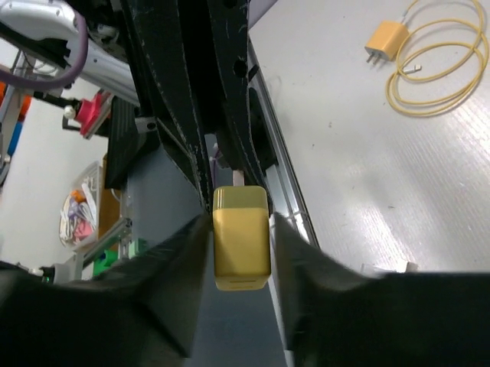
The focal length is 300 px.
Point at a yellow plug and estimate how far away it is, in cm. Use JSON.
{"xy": [390, 34], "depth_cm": 41.4}
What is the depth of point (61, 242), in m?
1.29
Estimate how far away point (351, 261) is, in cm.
38.3
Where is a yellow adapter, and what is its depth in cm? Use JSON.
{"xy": [240, 208], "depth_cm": 14.1}
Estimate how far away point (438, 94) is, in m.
0.37
